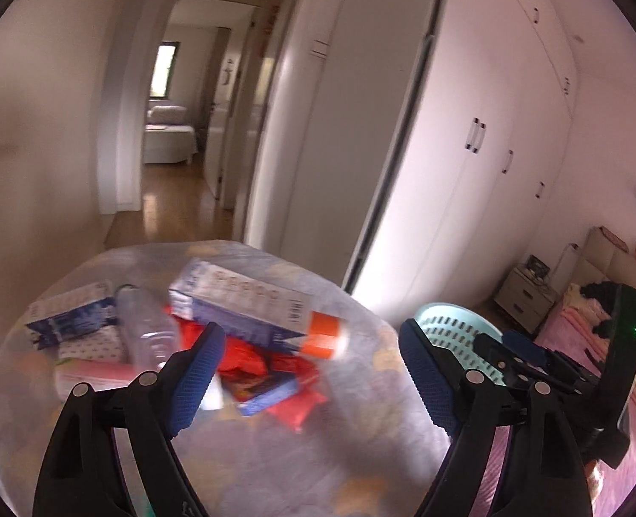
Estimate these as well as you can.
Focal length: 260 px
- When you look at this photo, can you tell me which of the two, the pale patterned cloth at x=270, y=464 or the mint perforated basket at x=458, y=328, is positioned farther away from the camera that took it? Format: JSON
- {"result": "mint perforated basket"}
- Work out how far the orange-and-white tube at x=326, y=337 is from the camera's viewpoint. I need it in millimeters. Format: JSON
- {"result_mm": 264}
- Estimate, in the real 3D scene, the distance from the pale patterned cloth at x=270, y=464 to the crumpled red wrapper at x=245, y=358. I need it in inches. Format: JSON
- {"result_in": 4.2}
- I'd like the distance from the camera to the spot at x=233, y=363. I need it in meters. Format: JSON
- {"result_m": 0.211}
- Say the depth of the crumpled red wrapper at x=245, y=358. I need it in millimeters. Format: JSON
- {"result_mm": 216}
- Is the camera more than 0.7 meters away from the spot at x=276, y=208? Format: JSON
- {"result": true}
